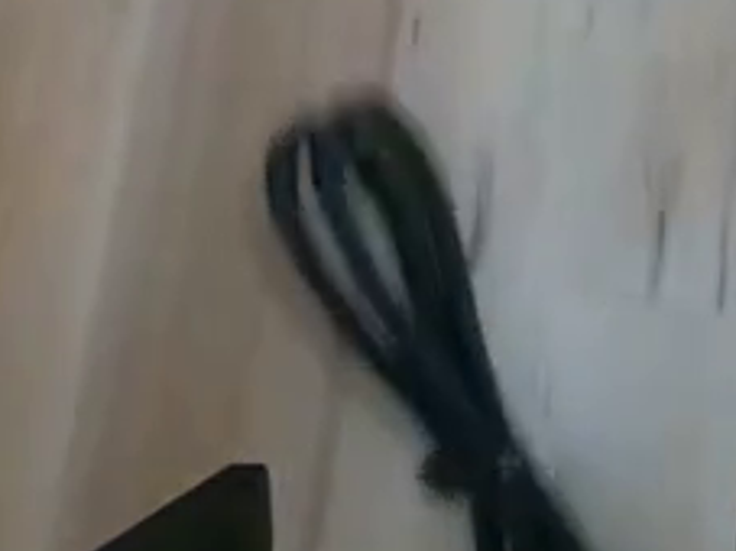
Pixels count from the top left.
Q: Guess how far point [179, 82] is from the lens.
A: 14.5 centimeters
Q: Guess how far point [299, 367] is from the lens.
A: 14.2 centimeters
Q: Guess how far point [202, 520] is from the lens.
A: 8.8 centimeters
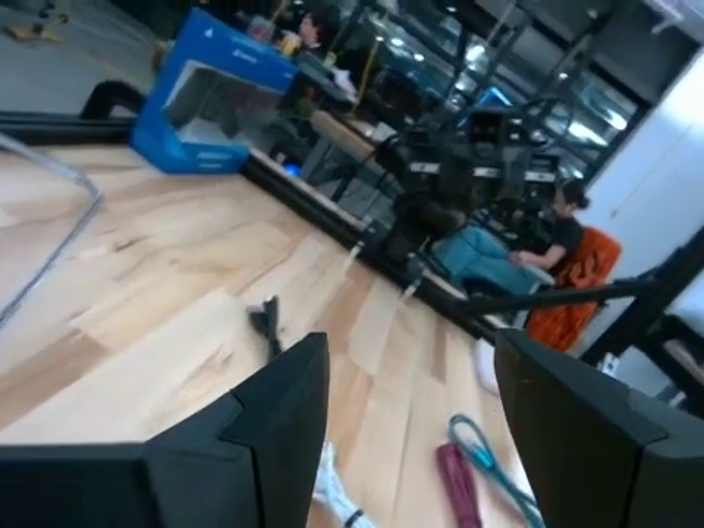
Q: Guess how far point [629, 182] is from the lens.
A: 379.4 centimeters
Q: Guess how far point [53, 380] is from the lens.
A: 27.2 centimeters
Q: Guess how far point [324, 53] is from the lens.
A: 395.8 centimeters
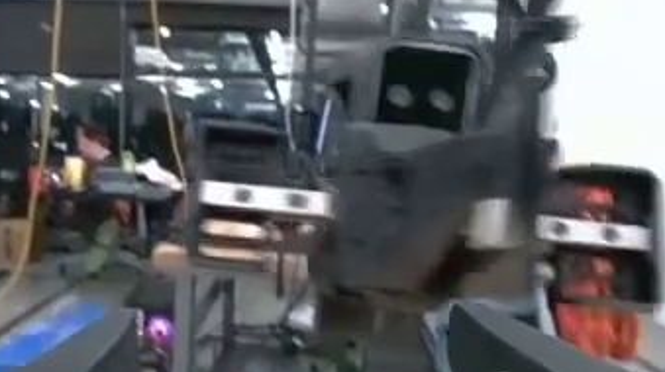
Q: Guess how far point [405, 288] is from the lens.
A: 22.1 centimeters
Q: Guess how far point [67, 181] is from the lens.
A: 367.1 centimeters
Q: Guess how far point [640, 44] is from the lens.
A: 391.4 centimeters
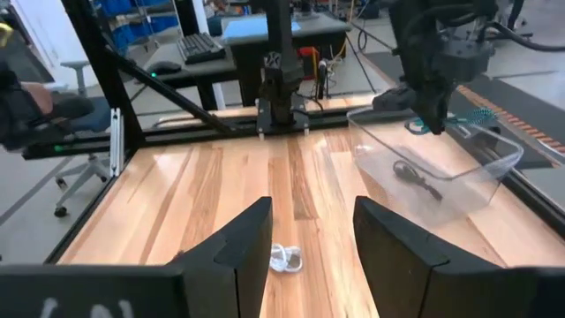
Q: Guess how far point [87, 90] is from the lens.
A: 199.5 centimeters
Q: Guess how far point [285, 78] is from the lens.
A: 59.6 centimeters
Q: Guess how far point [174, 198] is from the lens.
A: 52.2 centimeters
